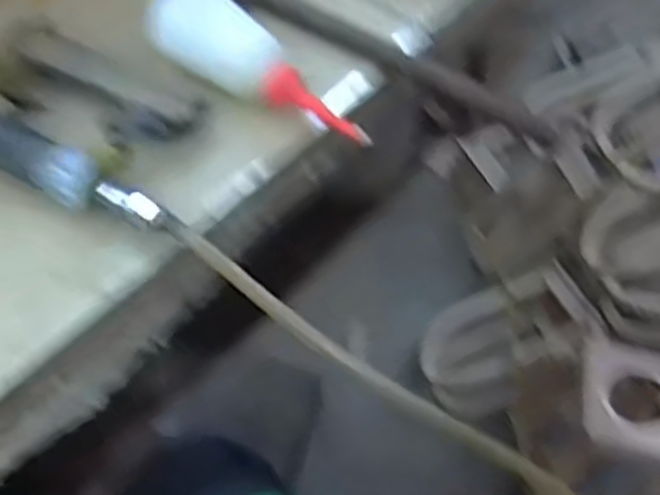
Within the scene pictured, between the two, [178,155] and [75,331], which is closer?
[75,331]

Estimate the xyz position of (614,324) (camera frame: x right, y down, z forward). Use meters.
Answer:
(0.393, 0.107, 1.075)

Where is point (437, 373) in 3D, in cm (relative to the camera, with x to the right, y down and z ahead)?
(15.6, 18.4, 112.9)

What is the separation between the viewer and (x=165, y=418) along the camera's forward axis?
3.370 ft

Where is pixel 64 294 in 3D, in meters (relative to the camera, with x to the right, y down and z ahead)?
(-0.171, 0.030, 0.500)

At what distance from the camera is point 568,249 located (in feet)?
3.999

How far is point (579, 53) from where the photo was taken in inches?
61.25

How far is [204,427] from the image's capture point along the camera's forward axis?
1044mm

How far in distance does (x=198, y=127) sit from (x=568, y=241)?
0.810m

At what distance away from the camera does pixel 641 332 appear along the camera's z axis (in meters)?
1.058

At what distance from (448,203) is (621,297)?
37.4cm

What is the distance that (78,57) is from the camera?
0.593 m

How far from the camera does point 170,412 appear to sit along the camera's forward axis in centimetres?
103.1

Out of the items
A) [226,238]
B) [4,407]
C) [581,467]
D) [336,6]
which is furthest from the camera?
[581,467]

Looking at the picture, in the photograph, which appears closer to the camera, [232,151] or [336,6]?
[232,151]

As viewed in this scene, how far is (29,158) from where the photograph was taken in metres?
0.526

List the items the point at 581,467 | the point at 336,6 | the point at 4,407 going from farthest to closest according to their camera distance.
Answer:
the point at 581,467, the point at 336,6, the point at 4,407

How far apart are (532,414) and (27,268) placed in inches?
30.87

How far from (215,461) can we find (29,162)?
264 millimetres

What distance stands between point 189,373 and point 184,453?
47.0cm

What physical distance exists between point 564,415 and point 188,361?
1.704ft

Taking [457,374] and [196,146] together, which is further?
[457,374]

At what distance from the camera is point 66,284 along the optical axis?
50.2cm
